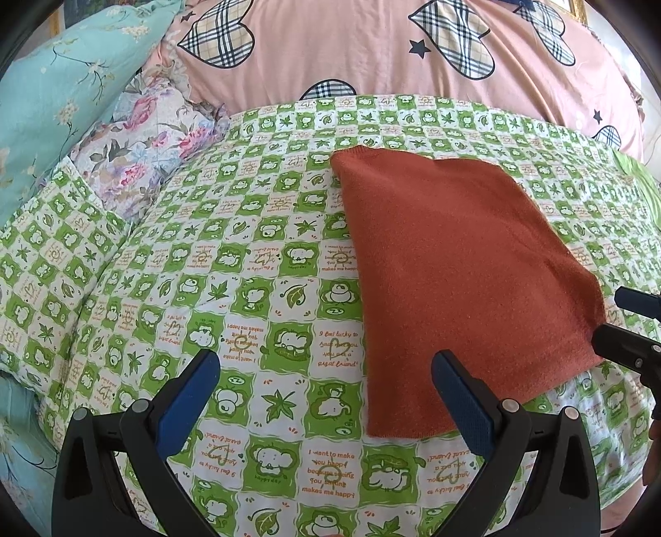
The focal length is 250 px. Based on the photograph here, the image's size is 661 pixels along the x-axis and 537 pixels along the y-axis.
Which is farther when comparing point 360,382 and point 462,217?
point 462,217

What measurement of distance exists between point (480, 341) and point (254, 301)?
19.2 cm

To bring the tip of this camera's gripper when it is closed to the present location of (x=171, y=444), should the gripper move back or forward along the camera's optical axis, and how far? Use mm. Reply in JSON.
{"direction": "back", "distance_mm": 74}

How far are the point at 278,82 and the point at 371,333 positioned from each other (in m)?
0.540

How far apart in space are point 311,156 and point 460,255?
285 mm

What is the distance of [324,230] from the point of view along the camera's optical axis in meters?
0.280

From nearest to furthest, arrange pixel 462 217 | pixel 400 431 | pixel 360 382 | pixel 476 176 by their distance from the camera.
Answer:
pixel 400 431 → pixel 360 382 → pixel 462 217 → pixel 476 176

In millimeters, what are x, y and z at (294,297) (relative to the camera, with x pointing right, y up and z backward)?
(-28, -17, -230)

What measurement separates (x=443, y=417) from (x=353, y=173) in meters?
0.242

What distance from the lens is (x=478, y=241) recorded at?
7.58 inches

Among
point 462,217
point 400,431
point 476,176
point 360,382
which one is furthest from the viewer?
point 476,176

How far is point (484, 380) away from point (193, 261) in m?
0.309

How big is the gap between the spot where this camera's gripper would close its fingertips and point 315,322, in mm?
81

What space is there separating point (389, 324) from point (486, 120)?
500mm

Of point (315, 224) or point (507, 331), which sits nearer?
point (507, 331)

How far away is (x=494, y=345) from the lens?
0.463 feet

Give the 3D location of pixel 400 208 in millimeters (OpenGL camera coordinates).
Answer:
(67, 62, -215)

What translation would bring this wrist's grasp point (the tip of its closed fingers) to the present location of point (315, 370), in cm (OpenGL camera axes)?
(-0.7, -3.5, -5.5)

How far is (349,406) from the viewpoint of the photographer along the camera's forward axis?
0.539ft

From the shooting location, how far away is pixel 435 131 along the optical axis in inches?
15.00

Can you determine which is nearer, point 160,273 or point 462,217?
point 462,217

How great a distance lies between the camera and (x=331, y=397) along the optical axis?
170 mm

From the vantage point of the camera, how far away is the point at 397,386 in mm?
141

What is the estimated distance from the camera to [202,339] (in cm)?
21.1

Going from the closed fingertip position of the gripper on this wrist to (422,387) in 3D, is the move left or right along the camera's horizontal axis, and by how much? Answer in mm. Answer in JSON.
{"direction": "right", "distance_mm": 59}

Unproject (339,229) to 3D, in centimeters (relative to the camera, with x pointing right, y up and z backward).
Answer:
(1.5, 5.3, -27.9)

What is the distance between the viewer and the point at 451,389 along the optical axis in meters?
0.087
